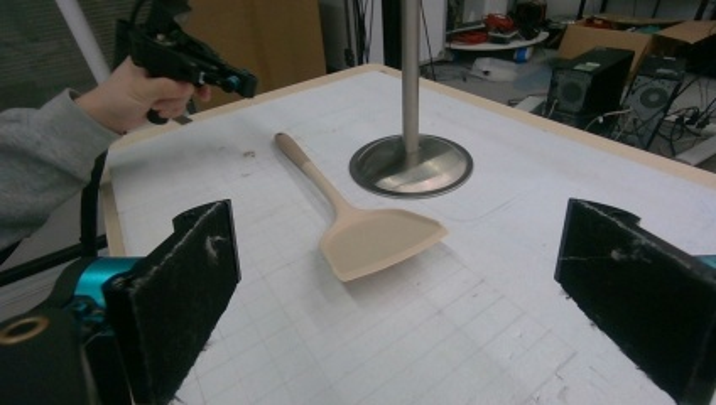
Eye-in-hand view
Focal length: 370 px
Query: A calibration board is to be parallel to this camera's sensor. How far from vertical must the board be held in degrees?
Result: 36 degrees.
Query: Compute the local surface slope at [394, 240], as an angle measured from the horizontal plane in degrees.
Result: 16 degrees.
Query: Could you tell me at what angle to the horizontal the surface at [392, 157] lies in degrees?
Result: 9 degrees.
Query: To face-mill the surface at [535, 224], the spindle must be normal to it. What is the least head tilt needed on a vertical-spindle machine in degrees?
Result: 0 degrees.
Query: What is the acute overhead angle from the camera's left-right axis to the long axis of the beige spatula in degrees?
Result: 61 degrees.
